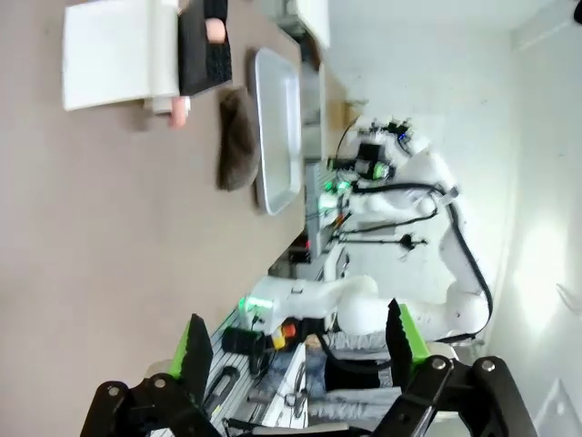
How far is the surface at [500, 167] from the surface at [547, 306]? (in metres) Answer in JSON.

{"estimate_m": 1.875}

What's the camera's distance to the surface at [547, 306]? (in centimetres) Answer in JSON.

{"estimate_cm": 235.6}

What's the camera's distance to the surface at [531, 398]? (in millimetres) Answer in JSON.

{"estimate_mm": 2298}

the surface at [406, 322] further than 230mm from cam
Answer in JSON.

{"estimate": false}

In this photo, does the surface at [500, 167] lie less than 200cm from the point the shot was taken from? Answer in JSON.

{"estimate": false}

